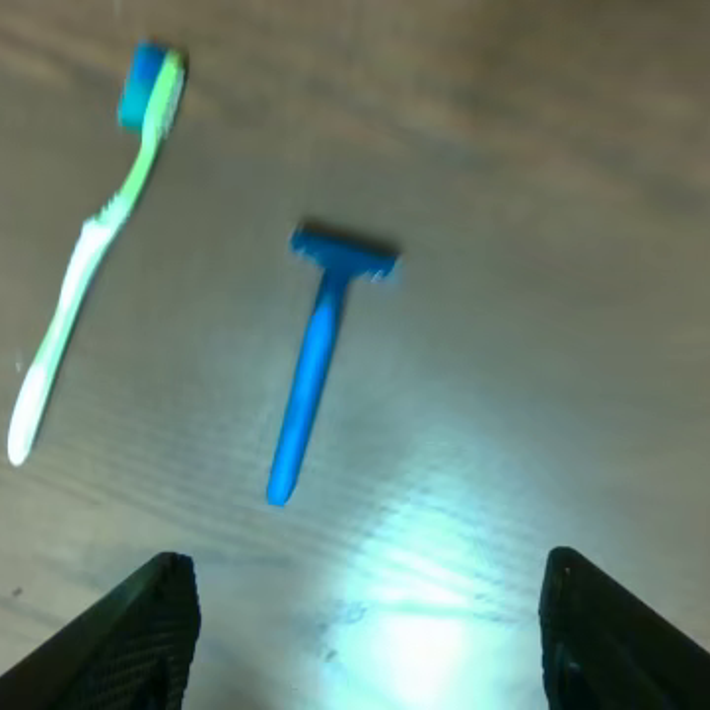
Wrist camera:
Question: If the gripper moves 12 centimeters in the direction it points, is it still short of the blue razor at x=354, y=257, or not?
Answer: Yes.

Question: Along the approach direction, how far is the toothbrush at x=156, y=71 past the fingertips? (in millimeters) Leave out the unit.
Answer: 184

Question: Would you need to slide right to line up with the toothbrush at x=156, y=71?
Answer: No.

